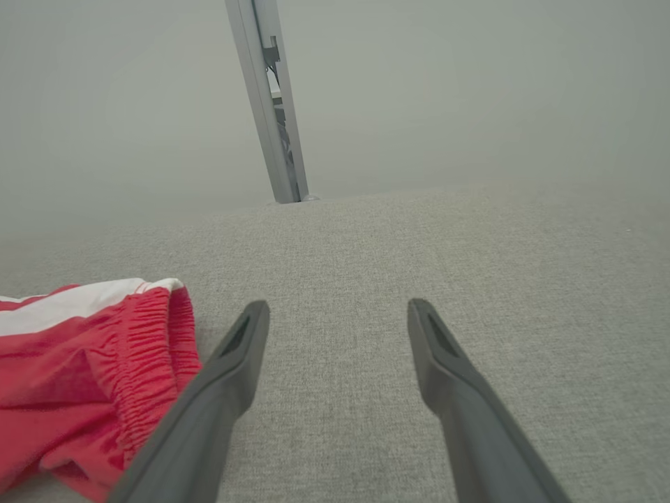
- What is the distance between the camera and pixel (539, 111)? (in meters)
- Estimated at 0.595 meters.
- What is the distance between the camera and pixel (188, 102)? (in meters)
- Estimated at 0.581 meters.
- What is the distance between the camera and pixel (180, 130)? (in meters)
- Estimated at 0.605 meters.
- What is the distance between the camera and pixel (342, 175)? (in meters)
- Estimated at 0.662 meters.
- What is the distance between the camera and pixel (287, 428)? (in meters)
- Estimated at 0.149 meters.
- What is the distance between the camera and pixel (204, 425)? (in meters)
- Estimated at 0.064 meters.
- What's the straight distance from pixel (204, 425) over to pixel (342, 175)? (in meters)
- The distance is about 0.625 meters.
